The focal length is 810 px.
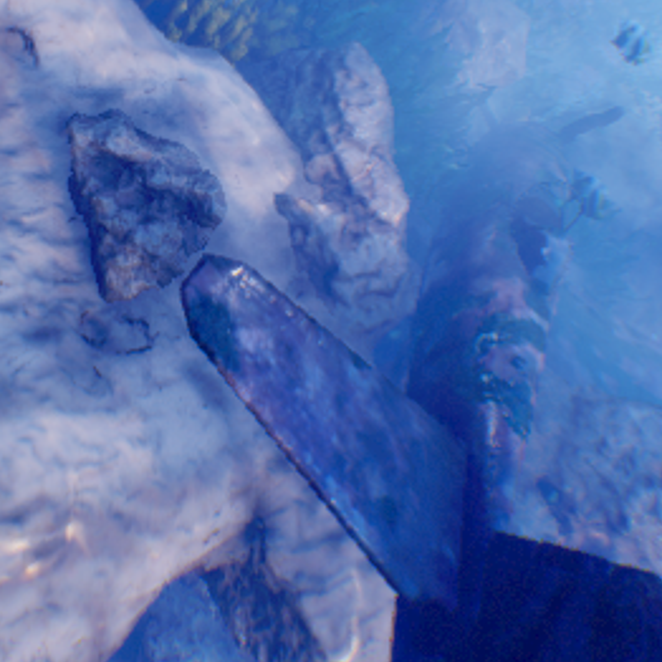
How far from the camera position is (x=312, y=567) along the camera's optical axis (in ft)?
22.4

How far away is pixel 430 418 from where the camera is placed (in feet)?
21.2

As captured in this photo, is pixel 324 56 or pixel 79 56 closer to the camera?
pixel 79 56

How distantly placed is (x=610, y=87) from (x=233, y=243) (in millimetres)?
14361

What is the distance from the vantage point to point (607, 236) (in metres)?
15.4

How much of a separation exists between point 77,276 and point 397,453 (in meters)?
2.66

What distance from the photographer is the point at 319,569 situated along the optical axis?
6.85 meters

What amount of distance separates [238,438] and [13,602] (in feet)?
6.91

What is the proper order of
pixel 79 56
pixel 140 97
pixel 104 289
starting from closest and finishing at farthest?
1. pixel 104 289
2. pixel 79 56
3. pixel 140 97

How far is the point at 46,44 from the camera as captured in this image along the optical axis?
631cm

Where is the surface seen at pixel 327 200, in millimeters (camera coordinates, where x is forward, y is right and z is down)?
(8281, -62, -1350)

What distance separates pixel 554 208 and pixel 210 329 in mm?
6541

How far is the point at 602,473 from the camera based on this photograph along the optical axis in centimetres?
891

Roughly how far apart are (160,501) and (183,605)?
327cm

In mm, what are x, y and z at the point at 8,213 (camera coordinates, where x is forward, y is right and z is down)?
(5932, -2504, -892)

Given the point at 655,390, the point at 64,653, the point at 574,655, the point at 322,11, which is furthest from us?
the point at 655,390

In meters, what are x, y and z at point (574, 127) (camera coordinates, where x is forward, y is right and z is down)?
(13.35, 3.76, -3.31)

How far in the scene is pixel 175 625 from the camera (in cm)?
848

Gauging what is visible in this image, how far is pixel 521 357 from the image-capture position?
7.45m

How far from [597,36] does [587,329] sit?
1040cm

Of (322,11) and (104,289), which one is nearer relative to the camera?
(104,289)

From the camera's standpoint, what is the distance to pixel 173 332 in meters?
6.60

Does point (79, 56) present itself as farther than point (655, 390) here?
No
